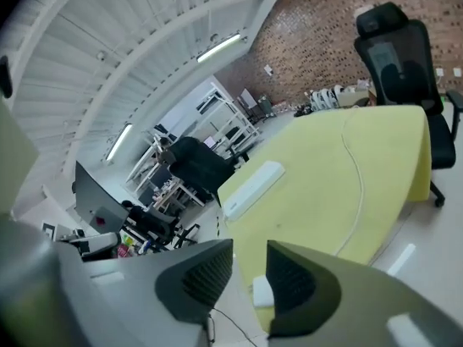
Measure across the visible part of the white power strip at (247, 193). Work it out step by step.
Actual size ~ 22.6 cm
Edges: (225, 216), (280, 163)
Apparent size = sqrt((280 - 225)**2 + (216 - 163)**2) = 76 px
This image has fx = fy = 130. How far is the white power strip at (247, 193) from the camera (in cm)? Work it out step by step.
Depth = focal length * actual size / apparent size = 130 * 22.6 / 76 = 38.7 cm
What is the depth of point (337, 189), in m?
0.223
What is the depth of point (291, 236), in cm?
21.9
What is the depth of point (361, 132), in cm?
26.9
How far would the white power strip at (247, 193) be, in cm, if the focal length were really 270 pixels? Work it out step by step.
Depth = focal length * actual size / apparent size = 270 * 22.6 / 76 = 80.3 cm
